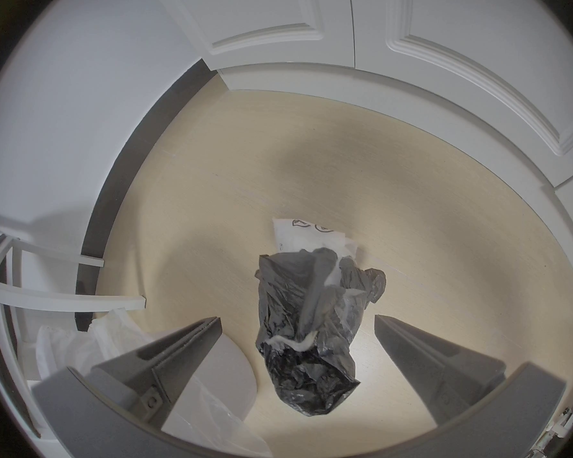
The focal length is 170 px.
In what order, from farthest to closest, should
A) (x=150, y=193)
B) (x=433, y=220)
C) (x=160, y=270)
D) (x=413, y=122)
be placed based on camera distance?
(x=150, y=193)
(x=160, y=270)
(x=413, y=122)
(x=433, y=220)

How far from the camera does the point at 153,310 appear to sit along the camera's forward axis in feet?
0.98

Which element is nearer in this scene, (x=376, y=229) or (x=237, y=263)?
(x=376, y=229)

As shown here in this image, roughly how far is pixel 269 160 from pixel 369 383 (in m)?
0.40

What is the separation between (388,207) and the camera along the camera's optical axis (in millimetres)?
217

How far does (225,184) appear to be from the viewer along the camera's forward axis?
311 mm

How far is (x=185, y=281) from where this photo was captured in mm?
285

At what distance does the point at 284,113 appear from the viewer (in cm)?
32.3

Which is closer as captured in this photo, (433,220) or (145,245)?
(433,220)

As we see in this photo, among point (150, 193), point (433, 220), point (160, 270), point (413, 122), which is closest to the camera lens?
point (433, 220)

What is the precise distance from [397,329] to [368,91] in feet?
1.16

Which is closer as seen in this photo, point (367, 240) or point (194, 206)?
point (367, 240)

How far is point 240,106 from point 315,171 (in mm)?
306

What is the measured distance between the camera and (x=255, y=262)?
253 millimetres

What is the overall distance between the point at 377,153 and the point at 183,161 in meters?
0.45

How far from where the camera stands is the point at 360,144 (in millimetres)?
254

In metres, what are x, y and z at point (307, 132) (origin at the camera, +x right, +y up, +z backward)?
(0.039, 0.182, -0.290)

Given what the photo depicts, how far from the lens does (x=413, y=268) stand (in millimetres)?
186

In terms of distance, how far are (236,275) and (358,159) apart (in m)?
0.27

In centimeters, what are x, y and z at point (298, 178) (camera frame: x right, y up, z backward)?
(1.9, 8.2, -26.8)

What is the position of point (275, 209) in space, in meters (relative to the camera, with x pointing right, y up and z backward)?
(-0.017, 0.032, -0.266)

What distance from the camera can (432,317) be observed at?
0.16 m

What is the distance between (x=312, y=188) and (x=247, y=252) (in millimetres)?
145
